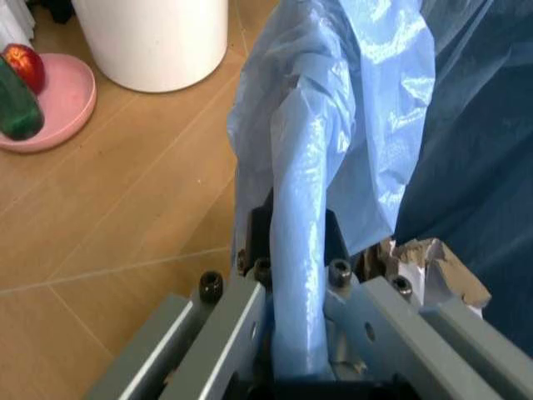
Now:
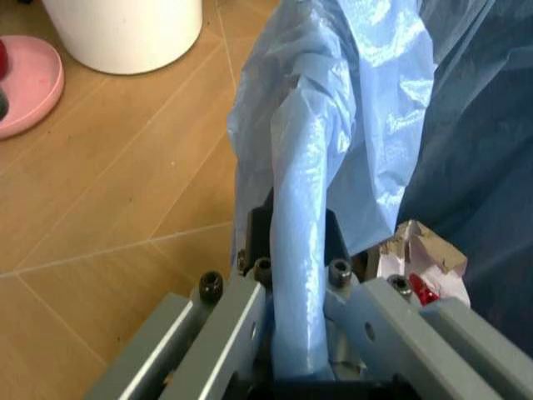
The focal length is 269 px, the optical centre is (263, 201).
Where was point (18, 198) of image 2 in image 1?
[51, 210]
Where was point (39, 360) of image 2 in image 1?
[69, 372]
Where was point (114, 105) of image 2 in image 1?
[142, 122]
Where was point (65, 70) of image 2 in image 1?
[97, 87]
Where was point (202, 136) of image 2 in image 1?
[228, 154]
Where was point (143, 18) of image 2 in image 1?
[174, 40]
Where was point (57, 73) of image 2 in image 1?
[91, 90]
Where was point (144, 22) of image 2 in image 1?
[175, 44]
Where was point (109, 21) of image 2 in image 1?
[142, 42]
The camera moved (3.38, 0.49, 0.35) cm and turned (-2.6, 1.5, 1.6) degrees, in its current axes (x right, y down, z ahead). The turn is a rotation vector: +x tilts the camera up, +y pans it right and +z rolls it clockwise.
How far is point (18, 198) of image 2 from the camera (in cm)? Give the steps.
Same point in image 1: (51, 210)
Lens distortion: small
With the camera's turn undone = (51, 210) rotated by (2.6, -1.5, -1.6) degrees = (40, 204)
Shift in x = 40 - 18 = 22 px
Pixels from centre = 40 - 263 = -223 px
Depth = (focal length * move right - pixels from centre * move ahead) / shift = (269 * 3.38 - (-223) * 0.35) / 22 = (909.22 - (-78.05)) / 22 = 987.27 / 22 = 44.9 cm
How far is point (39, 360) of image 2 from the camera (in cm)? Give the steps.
Same point in image 1: (69, 372)
Lens distortion: small, but non-square pixels can throw off triangulation
Depth by eye ~ 36.9 cm
